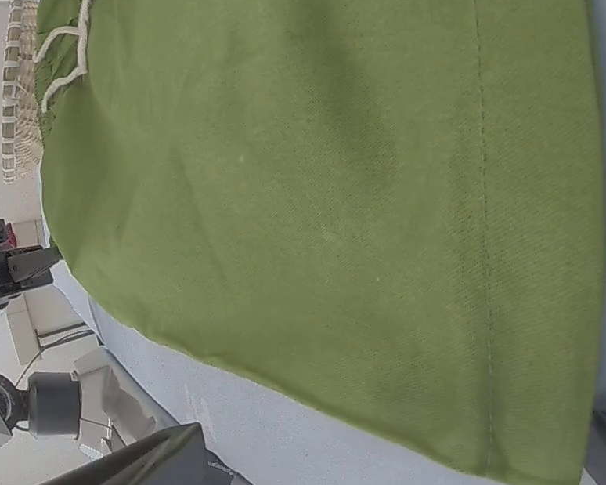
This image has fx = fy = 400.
* **far object the point at x=354, y=374 vs the point at x=523, y=420:** the point at x=354, y=374
* **the point at x=425, y=410 z distance from camera:** 9.6cm
* **farther one between the point at x=546, y=276 and the point at x=421, y=280:** the point at x=421, y=280
* **straight-line distance the point at x=421, y=280 to the point at x=330, y=352:** 4.6cm
* **the point at x=495, y=367 depth value:** 7.9cm
* **sensor-to-point at x=330, y=352 distance:** 12.4cm
